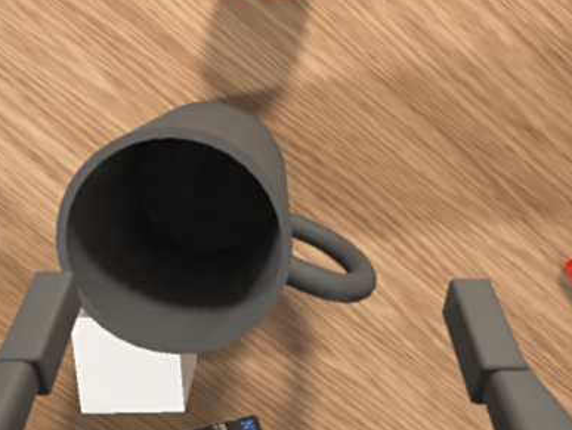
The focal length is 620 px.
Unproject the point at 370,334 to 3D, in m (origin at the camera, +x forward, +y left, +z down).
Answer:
(0.296, -0.040, 0.057)

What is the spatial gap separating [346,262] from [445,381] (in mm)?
107

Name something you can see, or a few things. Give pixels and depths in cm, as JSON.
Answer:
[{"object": "block", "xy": [127, 373], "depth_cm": 25.1}, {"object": "mug", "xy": [194, 232], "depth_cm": 27.8}]

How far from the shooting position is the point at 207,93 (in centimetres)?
26.7

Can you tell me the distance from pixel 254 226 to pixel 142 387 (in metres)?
0.084

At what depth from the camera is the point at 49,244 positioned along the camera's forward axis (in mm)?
282

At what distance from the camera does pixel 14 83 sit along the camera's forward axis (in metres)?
0.264

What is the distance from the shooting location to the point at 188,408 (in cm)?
30.5

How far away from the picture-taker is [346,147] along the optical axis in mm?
273

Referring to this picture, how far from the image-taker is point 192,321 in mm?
203

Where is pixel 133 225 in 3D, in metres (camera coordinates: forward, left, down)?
(0.252, 0.063, 0.004)

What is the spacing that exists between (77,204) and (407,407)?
19.9 centimetres

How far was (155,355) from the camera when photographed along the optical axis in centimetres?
25.0

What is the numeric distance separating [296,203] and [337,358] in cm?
8.0

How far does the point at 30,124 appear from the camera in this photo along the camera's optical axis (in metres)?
0.268
